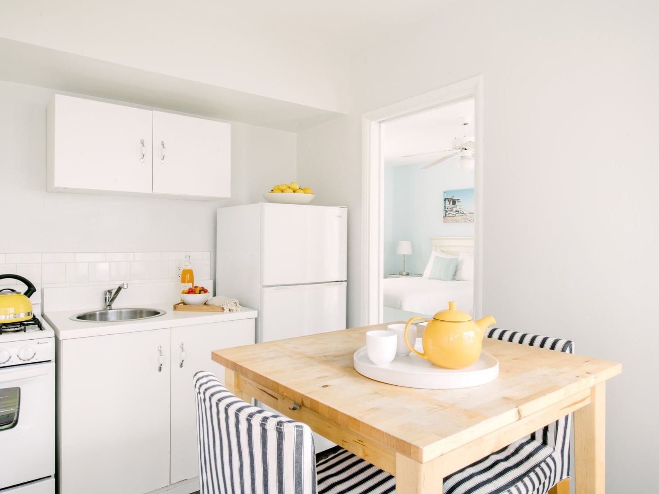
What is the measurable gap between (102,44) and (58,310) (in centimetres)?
149

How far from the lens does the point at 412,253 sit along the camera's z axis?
24.3ft

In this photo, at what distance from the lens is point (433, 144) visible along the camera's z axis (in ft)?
18.7

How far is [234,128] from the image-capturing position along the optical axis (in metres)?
3.40

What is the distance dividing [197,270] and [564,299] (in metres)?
2.27

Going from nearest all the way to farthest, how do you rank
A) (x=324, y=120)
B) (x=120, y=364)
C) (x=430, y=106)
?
(x=120, y=364) → (x=430, y=106) → (x=324, y=120)

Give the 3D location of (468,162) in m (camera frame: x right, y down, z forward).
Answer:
(1.44, -0.88, 4.76)

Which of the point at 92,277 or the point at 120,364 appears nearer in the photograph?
the point at 120,364

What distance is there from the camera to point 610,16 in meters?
1.88

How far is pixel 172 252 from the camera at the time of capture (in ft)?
10.1

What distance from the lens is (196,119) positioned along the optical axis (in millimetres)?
2793

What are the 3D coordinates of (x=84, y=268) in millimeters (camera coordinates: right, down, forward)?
(-1463, 129, 2744)

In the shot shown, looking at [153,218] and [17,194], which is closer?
[17,194]

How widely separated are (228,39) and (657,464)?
9.56 feet

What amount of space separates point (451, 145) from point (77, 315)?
4.13 metres

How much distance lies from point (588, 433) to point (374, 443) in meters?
0.81

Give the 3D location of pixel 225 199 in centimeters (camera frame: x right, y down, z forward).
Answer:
(-75, -34, 332)

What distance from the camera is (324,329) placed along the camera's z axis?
2959 mm

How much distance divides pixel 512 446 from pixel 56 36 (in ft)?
8.38

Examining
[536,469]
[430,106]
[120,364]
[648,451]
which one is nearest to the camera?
[536,469]

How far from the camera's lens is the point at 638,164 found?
1.80 m

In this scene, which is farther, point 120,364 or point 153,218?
point 153,218

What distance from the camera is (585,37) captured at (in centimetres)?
196
